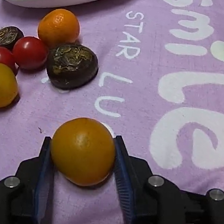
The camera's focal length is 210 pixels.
how wide the orange fruit at [83, 152] is? Give it in millimetres. Format: JSON

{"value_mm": 34}

How far is the orange fruit at [83, 152] from where the picture was taken? Give it in millimetres. Format: JSON

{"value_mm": 97}

